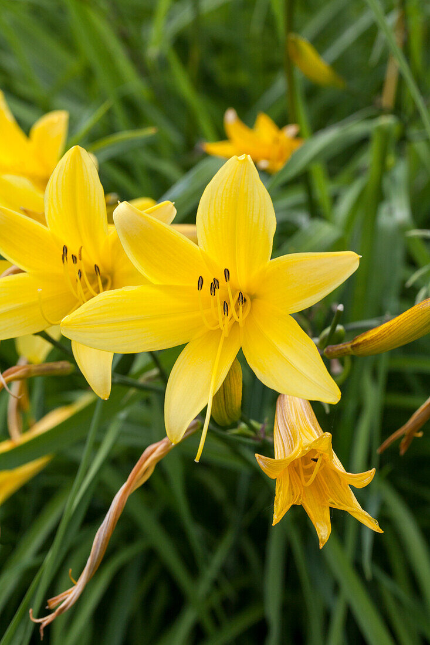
Depth reading at the yellow lily flower near (216,299)?
(A) 0.236 meters
(B) 0.433 meters
(C) 0.070 meters
(D) 0.129 meters
A
What distance separates the yellow petal near (136,319) from the camera?
(A) 0.222 meters
(B) 0.102 meters
A
How far does the surface at (159,288) lie from the point of view of this shot?
(A) 0.140 meters
(B) 0.227 meters
B
Give me the depth of the surface at (53,200).
(A) 0.117 meters
(B) 0.236 meters
(C) 0.058 meters
(D) 0.476 meters
B
Give me the depth of the surface at (217,200).
(A) 0.714 meters
(B) 0.216 meters
(C) 1.300 meters
(D) 0.393 meters
B
Find the depth of the surface at (266,322).
(A) 0.073 meters
(B) 0.229 meters
(C) 0.405 meters
(D) 0.129 meters
B
If you measured straight from the surface at (266,322) to the yellow lily flower near (216,299) with a ruler, what would you get? [meters]
0.020 meters.
